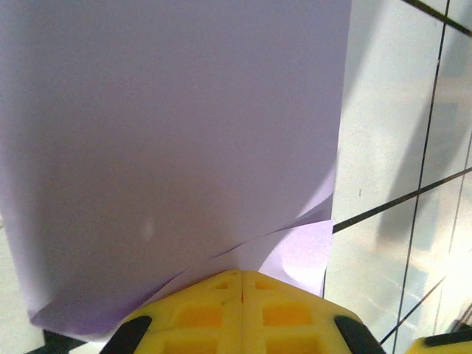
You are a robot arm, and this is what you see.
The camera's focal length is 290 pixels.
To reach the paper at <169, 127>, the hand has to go left.
